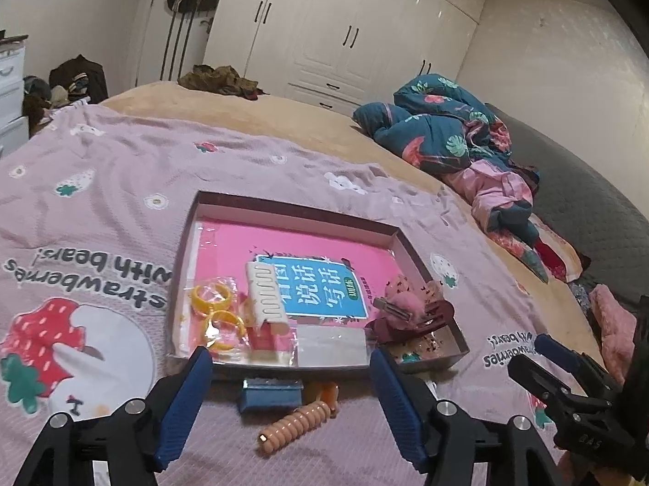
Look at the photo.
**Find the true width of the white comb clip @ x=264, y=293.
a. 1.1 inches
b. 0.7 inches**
a. 1.1 inches

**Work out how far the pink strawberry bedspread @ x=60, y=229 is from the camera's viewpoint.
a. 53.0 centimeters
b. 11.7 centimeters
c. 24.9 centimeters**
c. 24.9 centimeters

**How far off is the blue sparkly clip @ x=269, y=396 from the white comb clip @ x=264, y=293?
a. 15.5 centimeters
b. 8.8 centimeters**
b. 8.8 centimeters

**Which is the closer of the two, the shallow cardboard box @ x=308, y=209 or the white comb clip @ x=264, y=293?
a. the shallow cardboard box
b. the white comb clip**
b. the white comb clip

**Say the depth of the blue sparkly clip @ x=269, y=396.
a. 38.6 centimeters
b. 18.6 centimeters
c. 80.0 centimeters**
b. 18.6 centimeters

